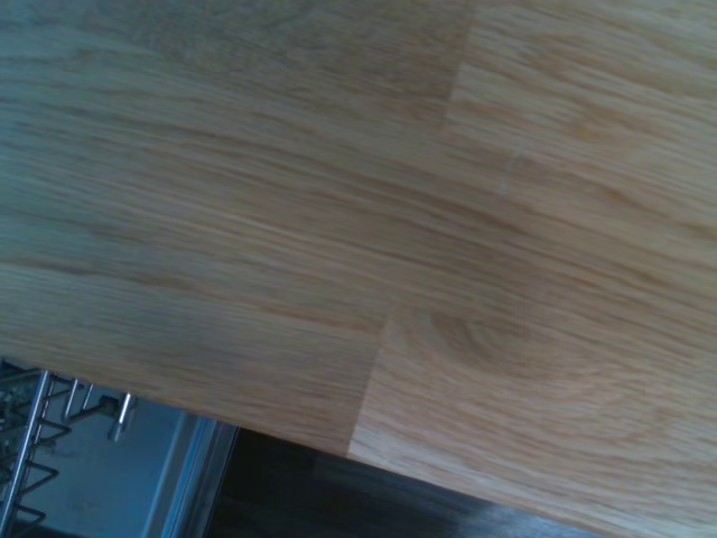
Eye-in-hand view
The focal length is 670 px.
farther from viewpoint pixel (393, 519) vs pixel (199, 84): pixel (393, 519)
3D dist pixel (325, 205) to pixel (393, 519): 1028 millimetres
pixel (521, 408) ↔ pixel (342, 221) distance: 81 millimetres
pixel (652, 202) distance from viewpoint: 211 millimetres
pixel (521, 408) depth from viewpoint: 210 millimetres
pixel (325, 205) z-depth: 208 millimetres
